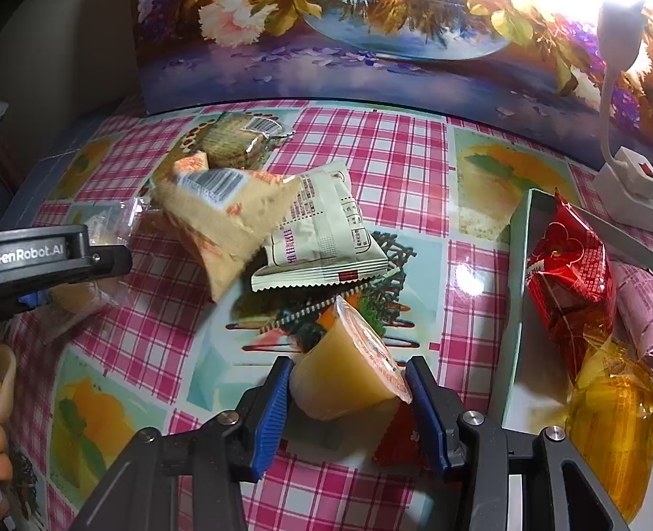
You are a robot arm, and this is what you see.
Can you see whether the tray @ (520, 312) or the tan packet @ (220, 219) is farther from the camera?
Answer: The tan packet
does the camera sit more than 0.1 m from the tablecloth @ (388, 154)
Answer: Yep
